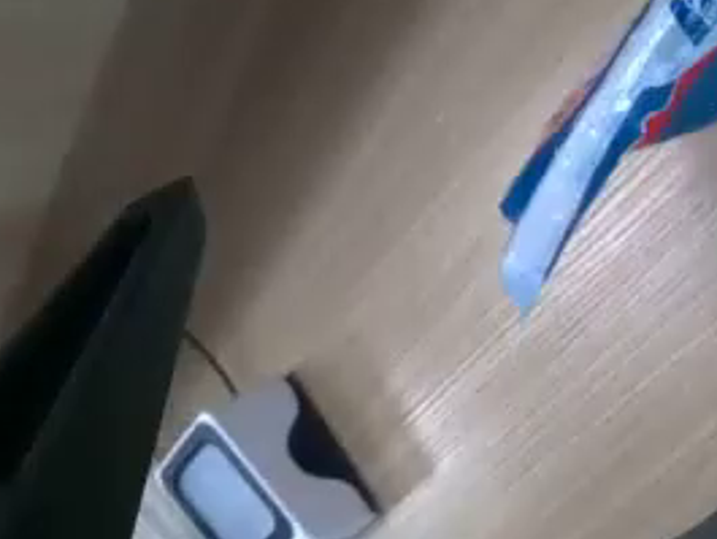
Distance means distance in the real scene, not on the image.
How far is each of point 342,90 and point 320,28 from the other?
1.54 inches

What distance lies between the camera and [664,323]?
384 millimetres

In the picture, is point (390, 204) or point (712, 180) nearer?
point (712, 180)

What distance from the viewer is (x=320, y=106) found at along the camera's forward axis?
1.702 feet

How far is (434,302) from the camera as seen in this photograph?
0.477 meters

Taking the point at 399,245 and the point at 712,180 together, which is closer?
the point at 712,180

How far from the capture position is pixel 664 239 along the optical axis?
0.377 metres

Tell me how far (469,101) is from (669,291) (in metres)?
0.140

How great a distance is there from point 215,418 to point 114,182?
0.747 ft

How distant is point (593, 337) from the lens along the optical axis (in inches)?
16.13

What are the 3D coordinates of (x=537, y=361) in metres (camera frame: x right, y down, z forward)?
(0.090, 0.046, 0.435)

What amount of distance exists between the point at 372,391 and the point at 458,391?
6.6 centimetres

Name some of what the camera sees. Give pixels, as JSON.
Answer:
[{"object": "pouch", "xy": [707, 20]}]

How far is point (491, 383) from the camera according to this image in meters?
0.458

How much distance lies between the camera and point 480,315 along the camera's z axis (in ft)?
1.493

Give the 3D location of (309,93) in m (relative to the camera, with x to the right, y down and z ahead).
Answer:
(-0.026, -0.104, 0.525)

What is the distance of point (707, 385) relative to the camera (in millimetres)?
375
